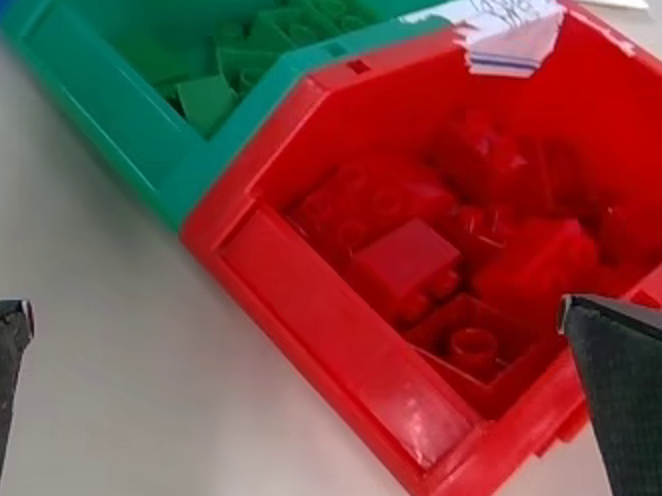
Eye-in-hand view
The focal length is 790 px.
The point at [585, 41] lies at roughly 31.6 centimeters from the camera.
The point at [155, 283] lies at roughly 26.5 centimeters from the camera.
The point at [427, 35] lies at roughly 27.2 centimeters from the camera.
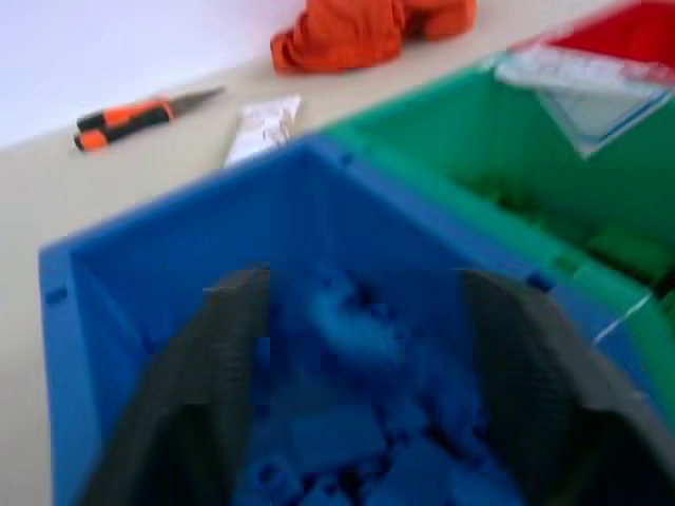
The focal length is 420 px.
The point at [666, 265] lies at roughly 18.9 centimeters from the camera.
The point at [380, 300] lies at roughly 19.5 centimeters from the camera.
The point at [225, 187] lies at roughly 17.9 centimeters from the camera.
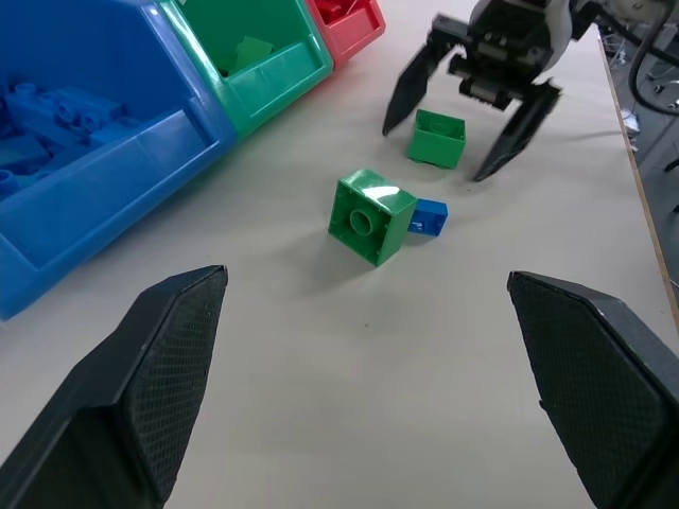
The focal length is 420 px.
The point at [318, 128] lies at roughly 28.3 centimeters from the camera.
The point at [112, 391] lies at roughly 5.7 centimeters from the camera.
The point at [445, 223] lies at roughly 23.2 centimeters from the camera.
